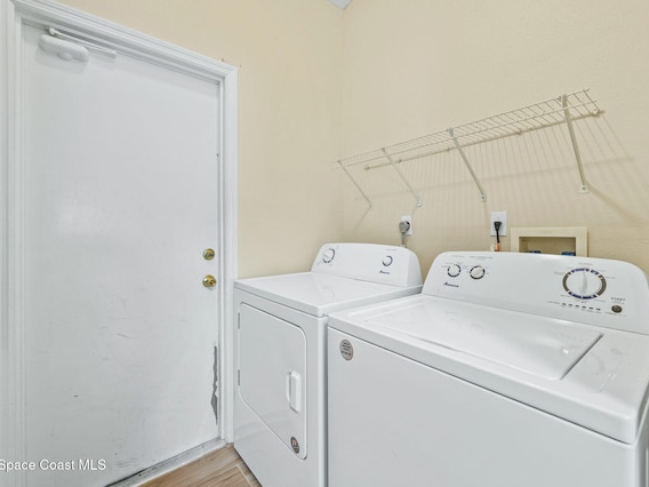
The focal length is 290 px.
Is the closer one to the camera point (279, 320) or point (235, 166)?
point (279, 320)

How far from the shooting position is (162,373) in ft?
4.96

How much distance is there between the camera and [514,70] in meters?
1.35

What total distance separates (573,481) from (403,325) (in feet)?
1.53

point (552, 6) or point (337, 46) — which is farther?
point (337, 46)

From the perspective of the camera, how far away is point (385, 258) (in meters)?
1.55

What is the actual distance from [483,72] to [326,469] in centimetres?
183

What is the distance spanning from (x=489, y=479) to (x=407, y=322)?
1.35 ft

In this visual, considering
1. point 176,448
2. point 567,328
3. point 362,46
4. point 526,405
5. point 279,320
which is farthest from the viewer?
point 362,46

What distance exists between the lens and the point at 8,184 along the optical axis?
110 cm

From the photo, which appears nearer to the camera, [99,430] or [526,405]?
[526,405]

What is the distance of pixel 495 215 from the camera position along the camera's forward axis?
141 cm

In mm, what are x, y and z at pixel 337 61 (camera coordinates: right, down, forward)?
(94, -1359, 2205)

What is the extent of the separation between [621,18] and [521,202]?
70 centimetres

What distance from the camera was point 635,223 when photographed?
107 cm

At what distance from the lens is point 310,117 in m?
2.03

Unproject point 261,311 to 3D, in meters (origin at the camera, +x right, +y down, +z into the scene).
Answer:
(-0.30, 0.32, 1.37)

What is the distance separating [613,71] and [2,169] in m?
2.29

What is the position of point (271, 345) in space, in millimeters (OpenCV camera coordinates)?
(-231, 442, 1267)

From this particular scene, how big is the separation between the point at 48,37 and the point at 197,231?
983 millimetres

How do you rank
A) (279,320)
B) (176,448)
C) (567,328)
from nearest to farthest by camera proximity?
(567,328)
(279,320)
(176,448)

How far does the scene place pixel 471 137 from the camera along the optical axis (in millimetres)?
1493

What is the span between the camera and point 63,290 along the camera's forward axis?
4.14 feet
